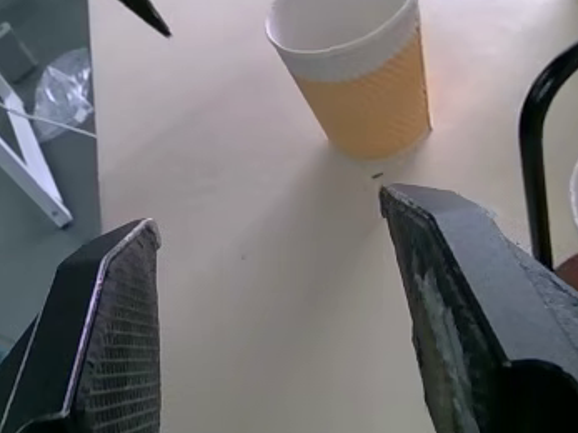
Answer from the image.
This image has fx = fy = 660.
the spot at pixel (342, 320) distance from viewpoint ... 29 centimeters
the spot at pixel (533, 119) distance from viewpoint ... 19 centimeters
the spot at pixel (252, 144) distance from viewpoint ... 39 centimeters
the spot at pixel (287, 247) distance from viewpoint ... 33 centimeters
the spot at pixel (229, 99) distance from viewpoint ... 43 centimeters
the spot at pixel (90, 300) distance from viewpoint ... 7 centimeters
